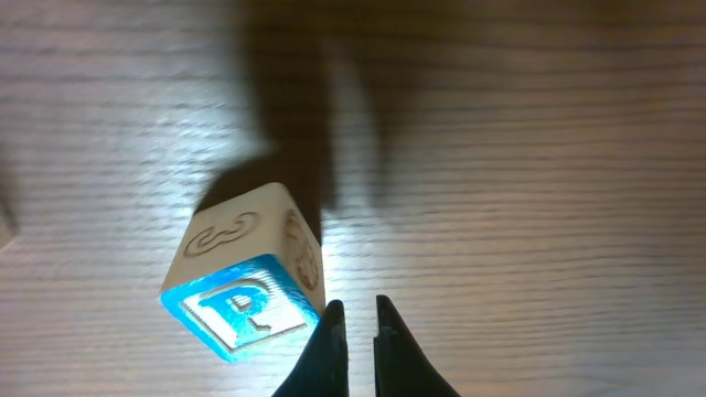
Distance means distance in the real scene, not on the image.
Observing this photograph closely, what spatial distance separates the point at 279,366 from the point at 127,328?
0.194 feet

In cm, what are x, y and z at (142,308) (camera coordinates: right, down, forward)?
(-7.1, 3.8, 12.2)

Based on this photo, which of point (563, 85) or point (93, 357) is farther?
point (93, 357)

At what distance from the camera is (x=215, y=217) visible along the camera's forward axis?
9.8cm

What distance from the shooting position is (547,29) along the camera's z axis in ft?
0.288

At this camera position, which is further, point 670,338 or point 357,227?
point 670,338

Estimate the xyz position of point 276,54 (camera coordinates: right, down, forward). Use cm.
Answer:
(-1.7, -3.3, 8.4)

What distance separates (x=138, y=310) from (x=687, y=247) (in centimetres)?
20.4

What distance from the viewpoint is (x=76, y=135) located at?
0.290ft

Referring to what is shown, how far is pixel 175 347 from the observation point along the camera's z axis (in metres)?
0.134

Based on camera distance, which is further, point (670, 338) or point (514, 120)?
point (670, 338)

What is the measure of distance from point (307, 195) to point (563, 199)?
0.083m

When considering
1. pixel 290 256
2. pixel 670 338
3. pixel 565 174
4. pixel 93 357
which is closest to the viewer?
pixel 290 256

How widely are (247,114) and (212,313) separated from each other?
50 mm

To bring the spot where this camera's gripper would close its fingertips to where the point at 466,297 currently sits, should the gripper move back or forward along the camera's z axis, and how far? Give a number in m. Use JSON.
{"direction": "forward", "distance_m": 0.042}

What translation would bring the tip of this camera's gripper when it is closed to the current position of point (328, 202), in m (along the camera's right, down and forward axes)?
(-0.006, -0.033, 0.012)

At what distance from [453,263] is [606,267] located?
0.063 m

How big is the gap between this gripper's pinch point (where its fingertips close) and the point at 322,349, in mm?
28

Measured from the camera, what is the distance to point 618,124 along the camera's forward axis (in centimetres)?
10.4

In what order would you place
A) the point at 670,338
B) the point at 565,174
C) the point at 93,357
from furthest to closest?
the point at 670,338 > the point at 93,357 > the point at 565,174

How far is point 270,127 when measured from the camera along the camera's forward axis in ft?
0.305

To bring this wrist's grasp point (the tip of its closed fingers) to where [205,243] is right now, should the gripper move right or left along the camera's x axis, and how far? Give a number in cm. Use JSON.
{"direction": "left", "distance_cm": 3.6}

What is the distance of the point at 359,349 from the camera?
147mm

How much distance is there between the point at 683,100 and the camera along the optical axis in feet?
0.336

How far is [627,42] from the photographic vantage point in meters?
0.092

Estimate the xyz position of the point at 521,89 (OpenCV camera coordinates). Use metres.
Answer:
(0.046, -0.029, 0.095)

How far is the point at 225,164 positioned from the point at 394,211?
0.169ft
